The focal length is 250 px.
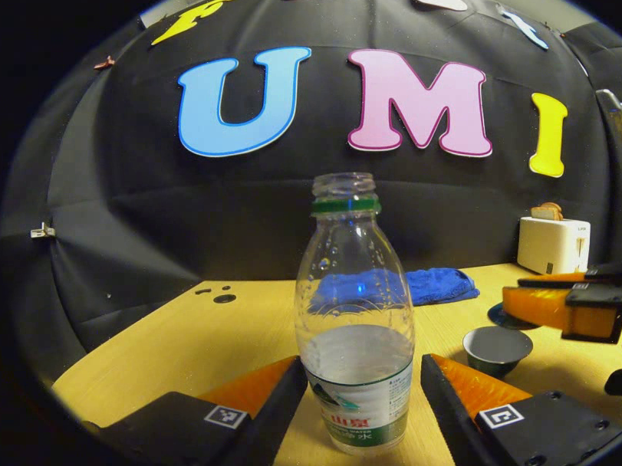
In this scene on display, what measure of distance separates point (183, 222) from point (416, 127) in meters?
0.577

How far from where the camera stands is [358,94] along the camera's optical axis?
435 mm

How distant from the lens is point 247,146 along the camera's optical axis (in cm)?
47.2

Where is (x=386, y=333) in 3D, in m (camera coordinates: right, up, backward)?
(0.031, -0.049, -0.094)

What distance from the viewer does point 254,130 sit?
46.3cm

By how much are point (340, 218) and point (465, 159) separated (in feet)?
1.704

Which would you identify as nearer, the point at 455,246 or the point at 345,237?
the point at 345,237

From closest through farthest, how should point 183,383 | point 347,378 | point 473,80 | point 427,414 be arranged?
1. point 347,378
2. point 427,414
3. point 183,383
4. point 473,80

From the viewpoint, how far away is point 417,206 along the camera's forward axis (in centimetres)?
50.6

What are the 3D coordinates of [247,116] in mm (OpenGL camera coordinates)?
(-145, 272, -456)

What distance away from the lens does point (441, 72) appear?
0.397 m

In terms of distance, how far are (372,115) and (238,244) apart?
17.00 inches

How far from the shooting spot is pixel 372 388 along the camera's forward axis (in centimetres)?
9.1

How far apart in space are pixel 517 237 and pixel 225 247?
30.43 inches

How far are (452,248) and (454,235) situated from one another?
0.127 ft

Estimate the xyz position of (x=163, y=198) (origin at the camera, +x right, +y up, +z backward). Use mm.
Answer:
(-368, 98, -528)

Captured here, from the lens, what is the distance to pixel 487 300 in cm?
35.0

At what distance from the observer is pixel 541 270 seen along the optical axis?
401 millimetres

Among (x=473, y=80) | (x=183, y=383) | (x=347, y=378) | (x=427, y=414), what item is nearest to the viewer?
(x=347, y=378)

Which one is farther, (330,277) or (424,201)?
(424,201)

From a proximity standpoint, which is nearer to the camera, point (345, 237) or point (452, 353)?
point (345, 237)

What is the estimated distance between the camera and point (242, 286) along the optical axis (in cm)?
58.0

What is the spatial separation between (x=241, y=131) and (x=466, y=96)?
507 millimetres
